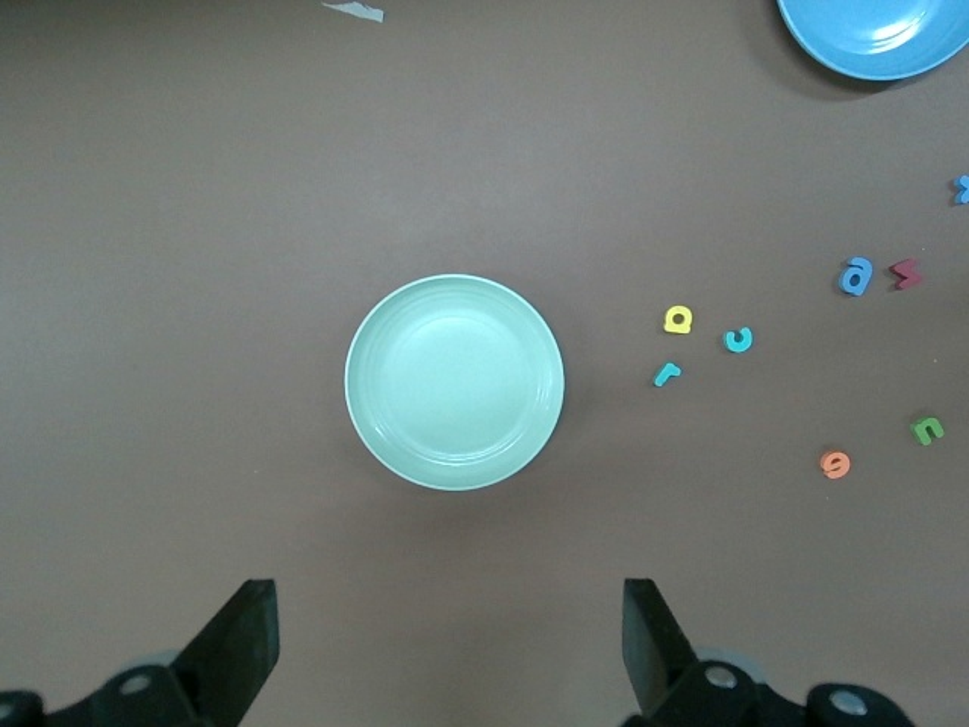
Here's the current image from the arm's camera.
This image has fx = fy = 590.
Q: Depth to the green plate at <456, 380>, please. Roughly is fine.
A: 55 centimetres
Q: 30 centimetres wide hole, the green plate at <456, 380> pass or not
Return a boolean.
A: true
